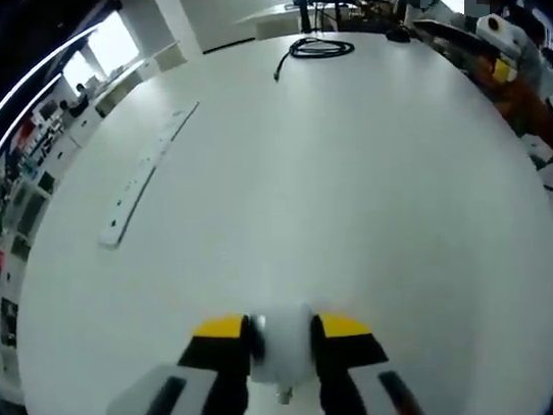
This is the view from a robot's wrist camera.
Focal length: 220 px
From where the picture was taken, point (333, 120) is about 0.236 m away.
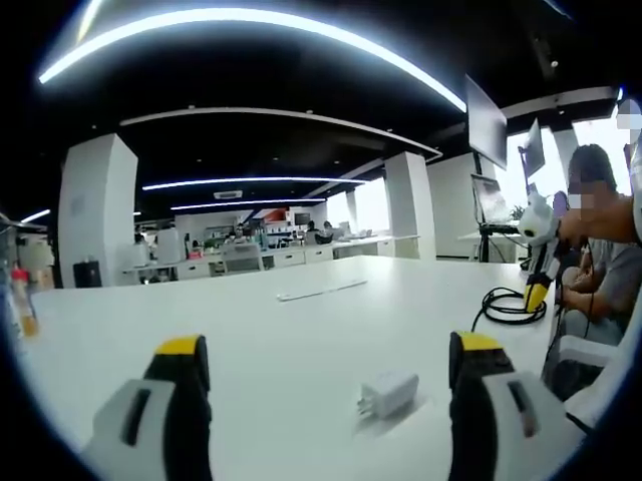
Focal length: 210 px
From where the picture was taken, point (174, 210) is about 5.354 m away.
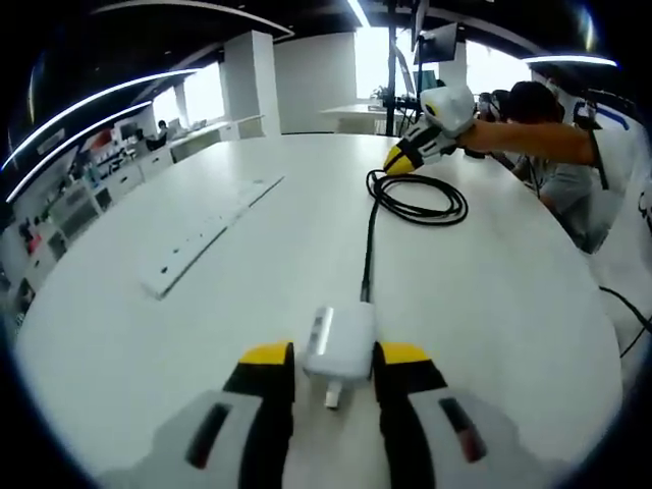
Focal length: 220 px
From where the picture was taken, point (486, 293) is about 0.155 m away.
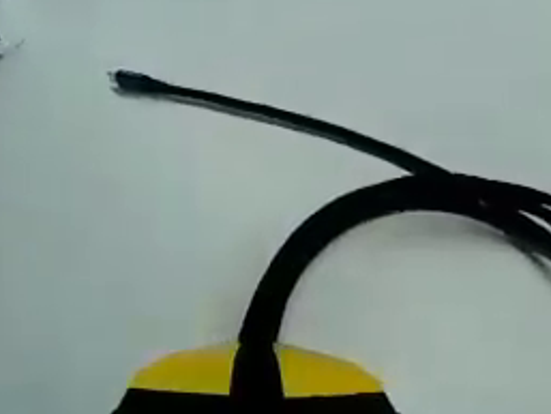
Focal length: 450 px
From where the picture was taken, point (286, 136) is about 0.198 m away.
